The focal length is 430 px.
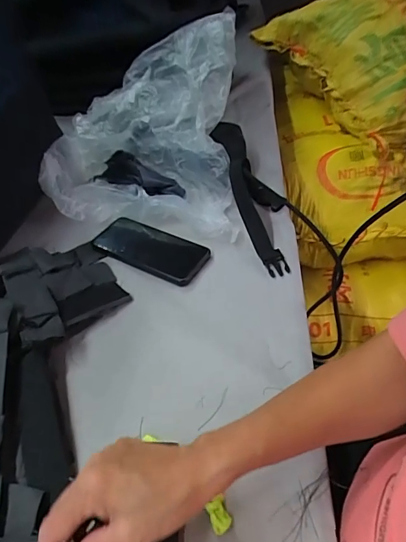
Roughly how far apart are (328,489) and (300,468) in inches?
1.12

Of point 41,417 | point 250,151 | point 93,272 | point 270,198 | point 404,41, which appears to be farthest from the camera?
point 404,41

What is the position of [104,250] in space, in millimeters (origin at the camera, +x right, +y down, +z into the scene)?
(-139, -28, 606)

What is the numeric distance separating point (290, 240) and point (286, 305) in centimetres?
11.5

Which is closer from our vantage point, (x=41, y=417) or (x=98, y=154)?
(x=41, y=417)

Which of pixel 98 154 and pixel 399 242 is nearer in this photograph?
pixel 98 154

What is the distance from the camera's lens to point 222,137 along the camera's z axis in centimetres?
65.4

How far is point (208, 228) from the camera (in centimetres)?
61.5

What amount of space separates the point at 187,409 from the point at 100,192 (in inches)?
14.39

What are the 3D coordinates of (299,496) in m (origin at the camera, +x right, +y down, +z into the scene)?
(0.086, 0.201, 0.377)

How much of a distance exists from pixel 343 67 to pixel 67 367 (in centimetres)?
81.9

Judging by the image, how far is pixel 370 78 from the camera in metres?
0.875

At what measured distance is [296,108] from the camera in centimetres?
102.9

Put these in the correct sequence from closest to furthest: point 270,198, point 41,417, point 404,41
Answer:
point 41,417
point 270,198
point 404,41

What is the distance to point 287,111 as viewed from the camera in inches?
40.39

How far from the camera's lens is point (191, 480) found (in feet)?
0.974

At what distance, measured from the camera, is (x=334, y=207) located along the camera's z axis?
90.5 cm

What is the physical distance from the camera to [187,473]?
0.299m

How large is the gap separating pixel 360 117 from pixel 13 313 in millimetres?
773

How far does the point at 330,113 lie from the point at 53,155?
671 millimetres

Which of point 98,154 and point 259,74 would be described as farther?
point 259,74

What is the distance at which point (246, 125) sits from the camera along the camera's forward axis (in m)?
0.789

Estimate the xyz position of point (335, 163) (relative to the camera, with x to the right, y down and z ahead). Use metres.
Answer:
(0.275, -0.223, 0.887)
